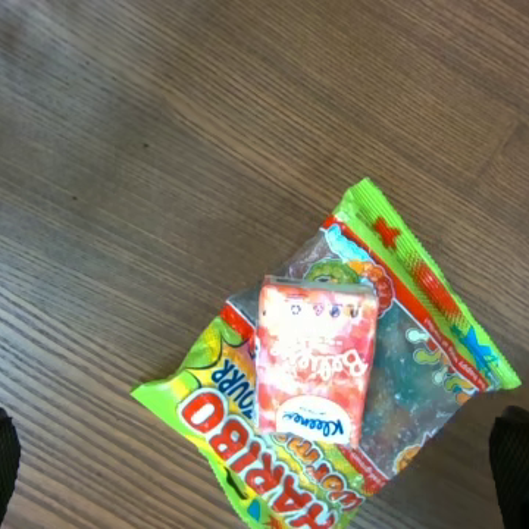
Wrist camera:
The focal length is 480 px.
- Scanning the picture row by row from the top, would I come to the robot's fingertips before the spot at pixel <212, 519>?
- Yes.
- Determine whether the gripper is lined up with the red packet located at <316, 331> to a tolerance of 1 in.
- No.
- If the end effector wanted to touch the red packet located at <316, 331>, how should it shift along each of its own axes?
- Right by 1.1 in, down by 1.8 in and forward by 4.2 in.
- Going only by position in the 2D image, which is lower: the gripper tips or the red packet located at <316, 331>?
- The gripper tips.
